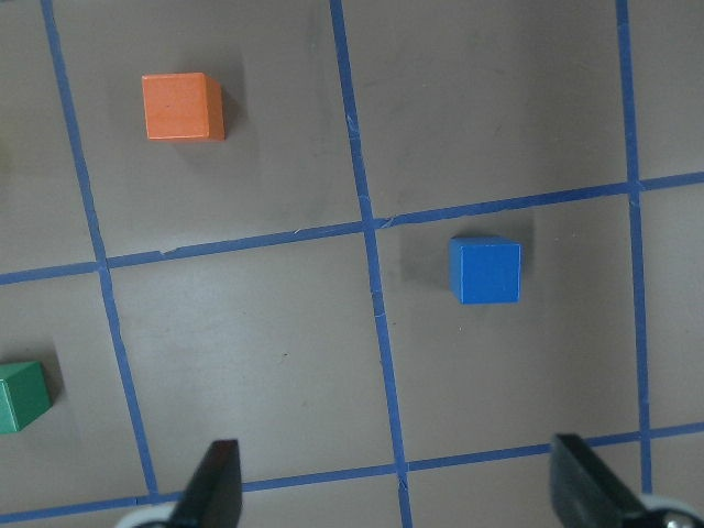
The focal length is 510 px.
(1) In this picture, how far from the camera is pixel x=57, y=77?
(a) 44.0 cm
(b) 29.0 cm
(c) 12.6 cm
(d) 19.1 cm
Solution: a
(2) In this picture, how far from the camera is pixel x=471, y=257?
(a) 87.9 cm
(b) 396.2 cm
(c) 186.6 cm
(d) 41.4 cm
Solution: d
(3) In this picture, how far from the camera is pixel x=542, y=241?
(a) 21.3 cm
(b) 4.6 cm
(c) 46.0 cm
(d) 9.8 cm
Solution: c
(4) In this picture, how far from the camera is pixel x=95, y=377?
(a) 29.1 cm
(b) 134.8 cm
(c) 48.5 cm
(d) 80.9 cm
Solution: c
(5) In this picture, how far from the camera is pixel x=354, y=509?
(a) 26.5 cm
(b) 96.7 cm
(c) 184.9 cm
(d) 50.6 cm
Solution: d
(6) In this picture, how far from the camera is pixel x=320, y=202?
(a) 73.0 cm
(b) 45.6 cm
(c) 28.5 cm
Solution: b
